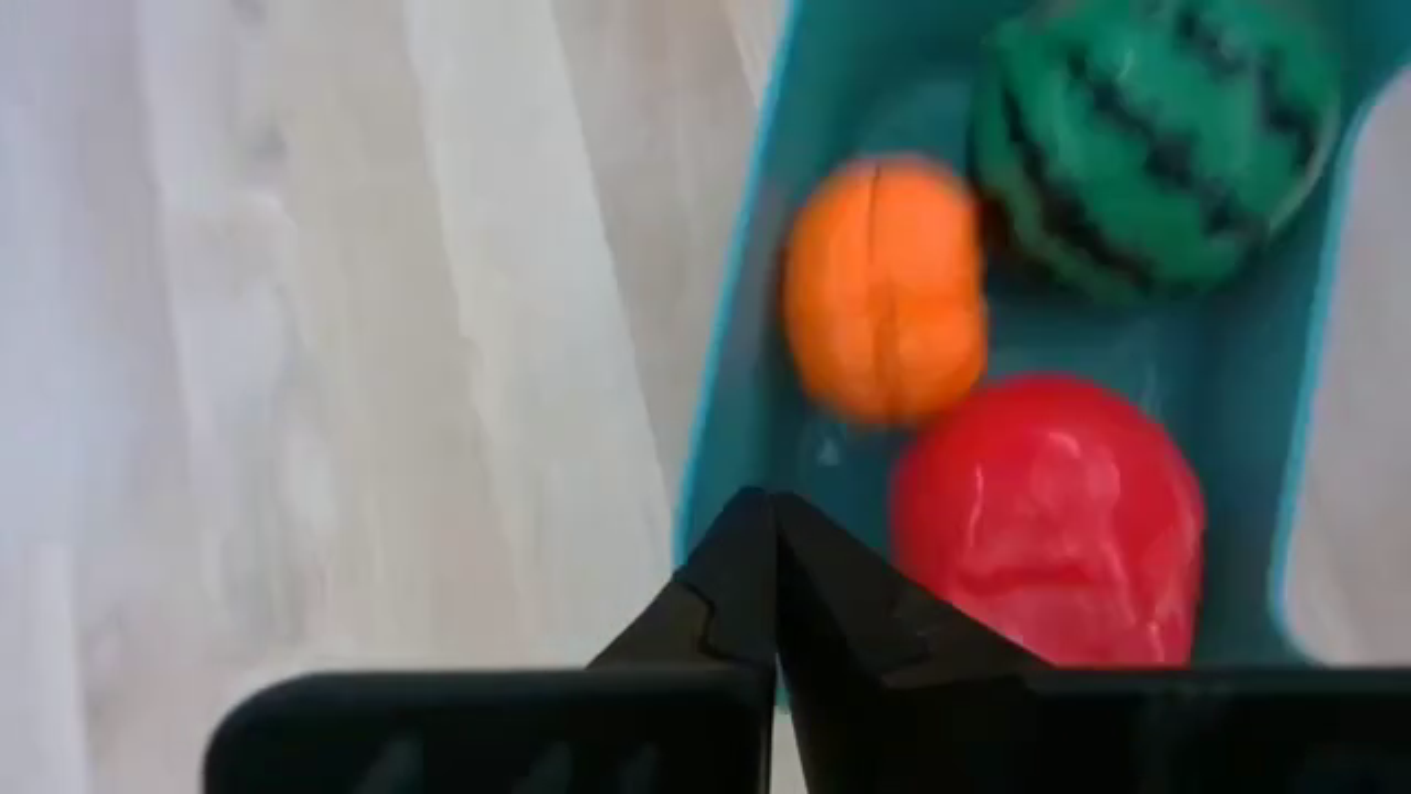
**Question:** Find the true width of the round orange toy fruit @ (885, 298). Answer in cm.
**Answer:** about 3.6 centimeters

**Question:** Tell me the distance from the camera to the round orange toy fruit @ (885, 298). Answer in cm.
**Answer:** about 12.7 centimeters

